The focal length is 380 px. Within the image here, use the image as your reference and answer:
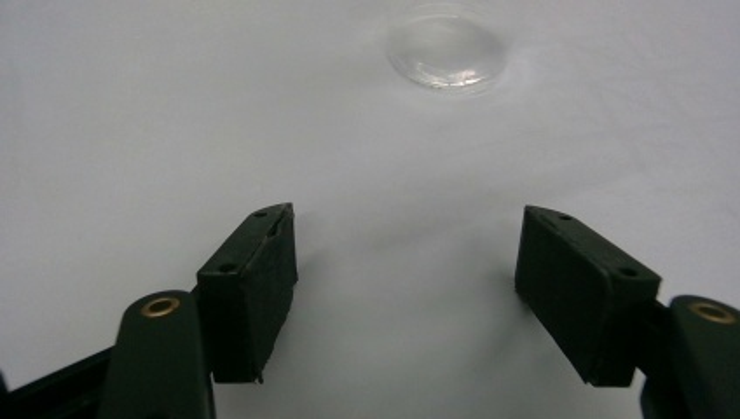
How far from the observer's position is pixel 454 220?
17.8 centimetres

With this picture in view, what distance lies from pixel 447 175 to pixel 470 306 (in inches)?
2.57

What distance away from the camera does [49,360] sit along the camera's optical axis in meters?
0.135

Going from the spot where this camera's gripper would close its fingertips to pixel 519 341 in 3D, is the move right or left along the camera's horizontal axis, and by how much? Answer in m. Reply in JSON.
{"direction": "right", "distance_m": 0.050}

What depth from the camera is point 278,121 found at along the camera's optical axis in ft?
0.665

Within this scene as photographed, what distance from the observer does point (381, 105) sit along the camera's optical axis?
0.209m

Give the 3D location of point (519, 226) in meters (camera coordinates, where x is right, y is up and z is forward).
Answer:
(0.071, -0.008, 0.178)

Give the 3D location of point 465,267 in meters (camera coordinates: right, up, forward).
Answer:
(0.043, -0.026, 0.167)

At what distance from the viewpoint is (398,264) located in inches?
6.55

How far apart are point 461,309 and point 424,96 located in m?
0.119

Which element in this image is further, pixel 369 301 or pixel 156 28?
pixel 156 28

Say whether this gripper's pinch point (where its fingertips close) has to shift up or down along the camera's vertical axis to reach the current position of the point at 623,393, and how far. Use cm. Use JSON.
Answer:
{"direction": "down", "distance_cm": 6.1}

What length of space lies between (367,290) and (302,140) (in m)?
0.086

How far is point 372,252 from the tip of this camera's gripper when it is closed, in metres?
0.058

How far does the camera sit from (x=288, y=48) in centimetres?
22.9

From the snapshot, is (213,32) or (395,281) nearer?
(395,281)

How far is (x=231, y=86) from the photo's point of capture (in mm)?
214

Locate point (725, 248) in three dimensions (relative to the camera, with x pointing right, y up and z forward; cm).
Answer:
(17.8, -2.0, 18.7)

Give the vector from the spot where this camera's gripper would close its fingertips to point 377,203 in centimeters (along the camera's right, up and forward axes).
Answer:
(-0.6, 0.9, 6.7)

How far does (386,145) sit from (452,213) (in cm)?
5.0

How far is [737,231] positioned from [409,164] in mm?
180

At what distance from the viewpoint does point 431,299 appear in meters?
0.159

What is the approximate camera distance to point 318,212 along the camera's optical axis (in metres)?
0.178

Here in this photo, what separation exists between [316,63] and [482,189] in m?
0.121

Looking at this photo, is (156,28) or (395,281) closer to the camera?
(395,281)
